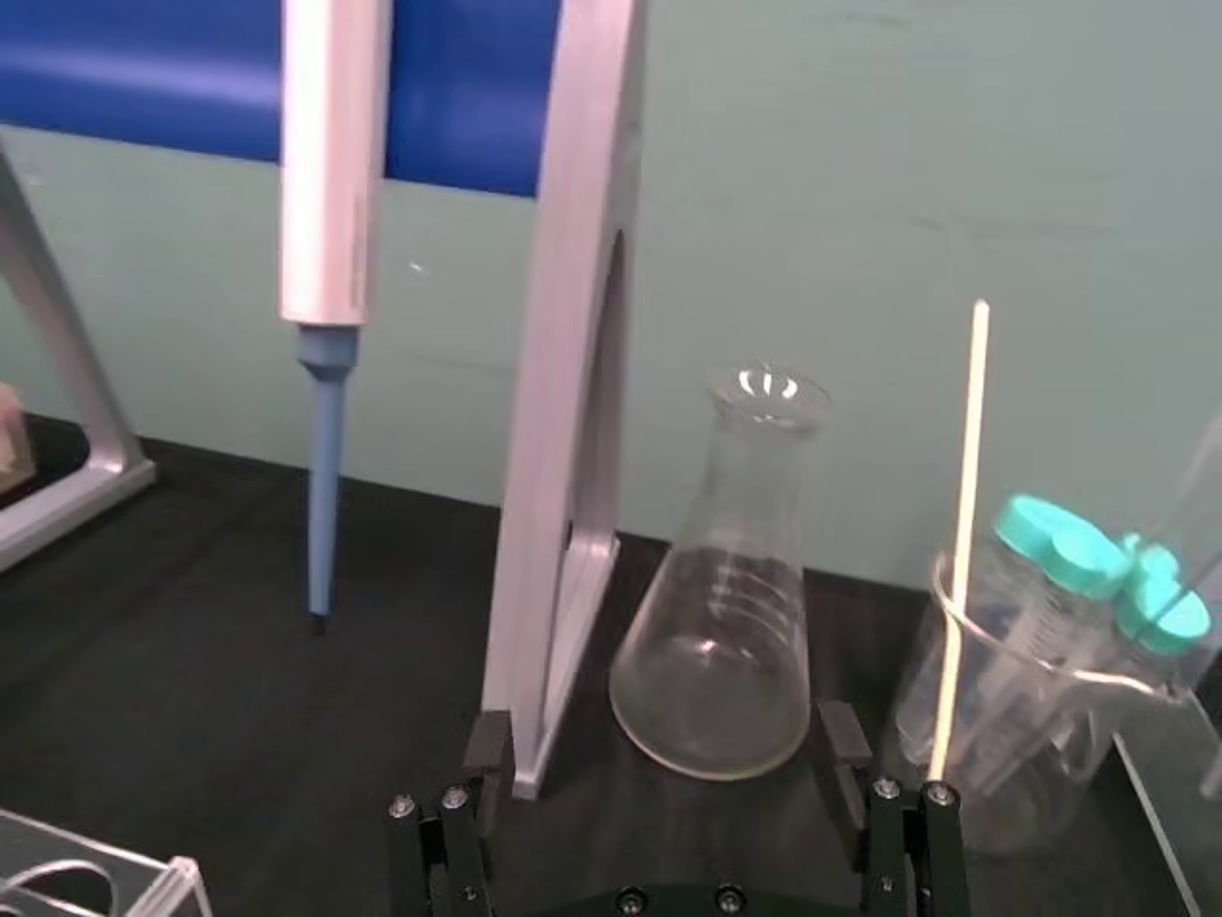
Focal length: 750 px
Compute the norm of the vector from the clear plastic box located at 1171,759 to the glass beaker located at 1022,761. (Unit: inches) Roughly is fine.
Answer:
Roughly 5 inches.
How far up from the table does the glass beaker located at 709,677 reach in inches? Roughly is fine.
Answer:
Roughly 6 inches.
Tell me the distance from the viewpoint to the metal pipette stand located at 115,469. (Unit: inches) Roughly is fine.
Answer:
Roughly 16 inches.
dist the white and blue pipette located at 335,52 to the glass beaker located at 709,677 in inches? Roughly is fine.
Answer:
Roughly 9 inches.
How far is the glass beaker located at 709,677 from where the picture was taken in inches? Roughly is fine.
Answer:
Roughly 11 inches.
